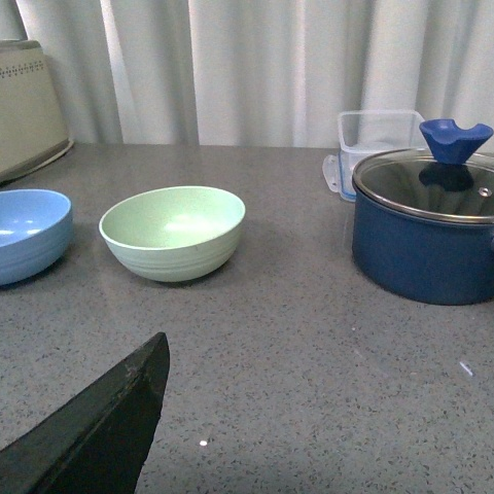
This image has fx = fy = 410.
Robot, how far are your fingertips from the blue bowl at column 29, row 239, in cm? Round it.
35
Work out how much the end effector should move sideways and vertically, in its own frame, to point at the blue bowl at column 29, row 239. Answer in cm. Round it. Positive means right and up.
(-24, -10)
